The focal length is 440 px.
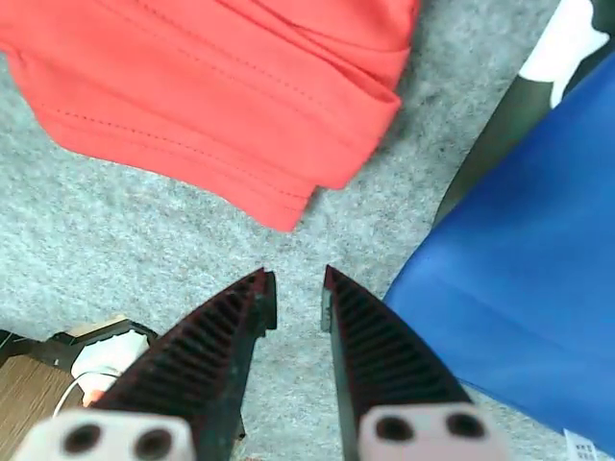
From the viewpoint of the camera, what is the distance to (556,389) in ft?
0.518

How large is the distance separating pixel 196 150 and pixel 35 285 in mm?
153

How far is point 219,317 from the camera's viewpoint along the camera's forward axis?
10.9 cm

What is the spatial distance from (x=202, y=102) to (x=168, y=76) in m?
0.012

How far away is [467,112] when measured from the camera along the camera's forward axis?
0.468 feet

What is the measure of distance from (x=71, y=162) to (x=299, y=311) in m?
0.123

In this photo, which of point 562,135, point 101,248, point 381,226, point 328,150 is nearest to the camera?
point 562,135

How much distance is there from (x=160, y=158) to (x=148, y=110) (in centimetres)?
2.2

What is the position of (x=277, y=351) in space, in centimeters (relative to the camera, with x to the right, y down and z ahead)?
(-1.3, 7.0, 24.1)

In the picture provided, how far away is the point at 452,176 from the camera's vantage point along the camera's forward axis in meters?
0.158

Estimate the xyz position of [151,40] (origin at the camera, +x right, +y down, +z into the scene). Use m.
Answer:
(-0.044, -0.054, 0.128)

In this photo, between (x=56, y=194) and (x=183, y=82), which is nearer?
(x=183, y=82)

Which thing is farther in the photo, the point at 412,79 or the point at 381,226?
the point at 381,226

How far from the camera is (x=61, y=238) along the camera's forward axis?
0.216 m

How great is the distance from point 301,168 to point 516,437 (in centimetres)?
22.7

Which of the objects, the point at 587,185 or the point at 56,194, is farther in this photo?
the point at 56,194

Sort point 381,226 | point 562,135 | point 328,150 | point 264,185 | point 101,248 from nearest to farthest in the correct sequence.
point 562,135
point 328,150
point 264,185
point 381,226
point 101,248

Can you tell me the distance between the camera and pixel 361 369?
90 millimetres

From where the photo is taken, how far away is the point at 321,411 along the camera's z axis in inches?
10.78

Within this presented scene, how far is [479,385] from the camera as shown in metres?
0.167

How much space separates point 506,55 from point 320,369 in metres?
0.183

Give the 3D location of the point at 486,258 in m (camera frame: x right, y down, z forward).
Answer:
(0.056, 0.010, 0.133)

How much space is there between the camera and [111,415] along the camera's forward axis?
77 millimetres
